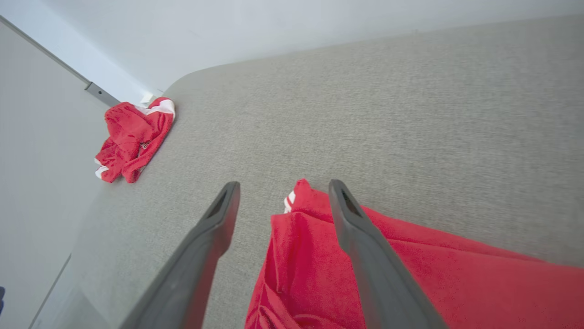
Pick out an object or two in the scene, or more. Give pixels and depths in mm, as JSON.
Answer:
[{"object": "jersey", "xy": [320, 255], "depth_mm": 158}]

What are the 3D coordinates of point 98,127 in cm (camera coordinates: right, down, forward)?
(-80.0, -22.2, 89.9)

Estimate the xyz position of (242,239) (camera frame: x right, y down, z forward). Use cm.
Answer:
(-5.1, 5.8, 22.7)

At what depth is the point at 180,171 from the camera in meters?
0.32

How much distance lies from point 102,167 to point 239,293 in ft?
1.40

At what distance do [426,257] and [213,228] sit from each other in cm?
12.8

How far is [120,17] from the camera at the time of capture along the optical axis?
636 mm

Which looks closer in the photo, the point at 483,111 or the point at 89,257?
the point at 483,111

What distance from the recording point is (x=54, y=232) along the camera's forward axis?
2.693ft

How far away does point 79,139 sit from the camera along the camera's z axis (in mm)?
852

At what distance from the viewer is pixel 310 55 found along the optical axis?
332 mm

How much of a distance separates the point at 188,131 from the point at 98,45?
0.84m

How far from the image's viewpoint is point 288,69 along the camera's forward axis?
0.33 m

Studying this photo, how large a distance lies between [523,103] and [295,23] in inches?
17.37

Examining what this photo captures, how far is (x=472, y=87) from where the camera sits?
196mm

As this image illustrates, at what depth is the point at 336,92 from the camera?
262 millimetres

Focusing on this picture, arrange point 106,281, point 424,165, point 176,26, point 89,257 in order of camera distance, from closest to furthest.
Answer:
1. point 424,165
2. point 106,281
3. point 89,257
4. point 176,26

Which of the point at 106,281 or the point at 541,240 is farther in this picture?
the point at 106,281
